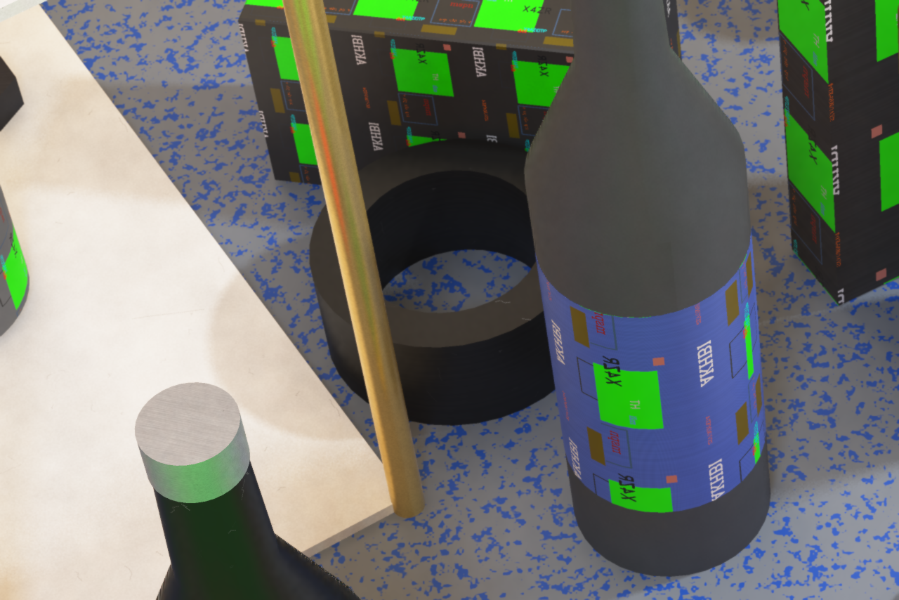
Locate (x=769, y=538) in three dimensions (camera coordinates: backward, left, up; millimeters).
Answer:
(-1241, -121, -90)

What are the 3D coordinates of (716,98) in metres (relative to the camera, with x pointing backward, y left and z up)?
(-1.397, -0.114, 0.086)

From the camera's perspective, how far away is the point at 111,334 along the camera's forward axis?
1.34m

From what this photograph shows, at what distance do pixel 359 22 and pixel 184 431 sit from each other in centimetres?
42.7

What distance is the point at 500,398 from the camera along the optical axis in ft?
4.22

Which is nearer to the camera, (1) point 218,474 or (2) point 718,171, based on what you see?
(1) point 218,474

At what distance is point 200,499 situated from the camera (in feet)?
3.02

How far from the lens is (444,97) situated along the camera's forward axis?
1.33m

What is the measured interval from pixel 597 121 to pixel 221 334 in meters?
0.30

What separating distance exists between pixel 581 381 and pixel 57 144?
348 millimetres

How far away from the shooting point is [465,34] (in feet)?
4.27

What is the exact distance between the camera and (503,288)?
1.34m

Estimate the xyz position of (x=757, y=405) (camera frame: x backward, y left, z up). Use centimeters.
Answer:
(-119.6, -11.3, -3.9)

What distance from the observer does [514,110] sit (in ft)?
4.34

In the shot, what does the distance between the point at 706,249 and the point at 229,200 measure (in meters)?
0.34

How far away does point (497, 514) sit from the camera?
4.146ft

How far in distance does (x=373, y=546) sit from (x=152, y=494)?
0.09m

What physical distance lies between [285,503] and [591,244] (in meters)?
0.23

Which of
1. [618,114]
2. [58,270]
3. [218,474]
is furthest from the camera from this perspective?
[58,270]

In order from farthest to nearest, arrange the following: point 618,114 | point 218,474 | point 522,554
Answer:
point 522,554, point 618,114, point 218,474

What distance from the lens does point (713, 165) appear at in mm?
1097

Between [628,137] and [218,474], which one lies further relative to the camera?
[628,137]

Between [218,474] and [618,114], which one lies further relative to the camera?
[618,114]
